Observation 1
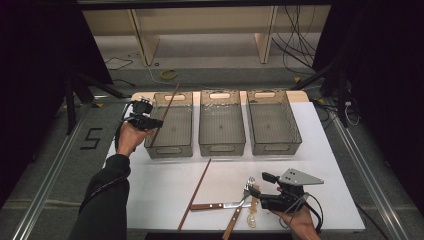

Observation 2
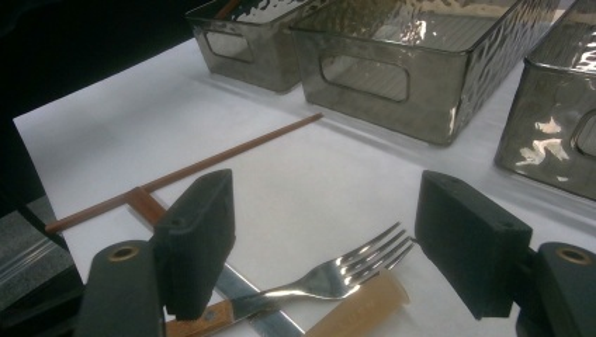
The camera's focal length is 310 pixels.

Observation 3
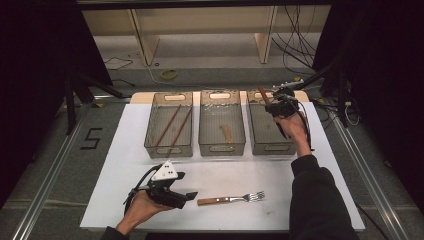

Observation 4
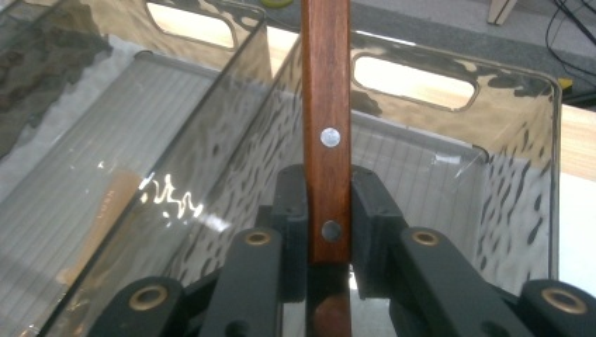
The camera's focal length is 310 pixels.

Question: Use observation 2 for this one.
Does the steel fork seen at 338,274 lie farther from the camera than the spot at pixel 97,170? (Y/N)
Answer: N

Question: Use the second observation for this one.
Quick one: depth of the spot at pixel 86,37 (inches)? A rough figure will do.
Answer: 29

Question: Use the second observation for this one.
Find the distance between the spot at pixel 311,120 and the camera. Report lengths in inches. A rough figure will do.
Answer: 11

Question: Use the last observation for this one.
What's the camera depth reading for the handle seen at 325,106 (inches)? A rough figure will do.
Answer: 4

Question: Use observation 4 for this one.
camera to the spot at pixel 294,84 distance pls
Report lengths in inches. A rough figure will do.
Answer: 8

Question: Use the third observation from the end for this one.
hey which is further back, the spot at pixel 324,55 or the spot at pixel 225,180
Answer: spot at pixel 324,55

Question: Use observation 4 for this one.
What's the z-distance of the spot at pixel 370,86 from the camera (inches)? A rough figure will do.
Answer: 9

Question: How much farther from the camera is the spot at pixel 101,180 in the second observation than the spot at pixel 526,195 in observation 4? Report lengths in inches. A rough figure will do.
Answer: 5

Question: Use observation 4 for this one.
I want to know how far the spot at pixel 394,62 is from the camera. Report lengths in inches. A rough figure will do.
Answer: 8

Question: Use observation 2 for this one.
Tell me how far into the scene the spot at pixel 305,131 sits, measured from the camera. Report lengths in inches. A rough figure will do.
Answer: 11

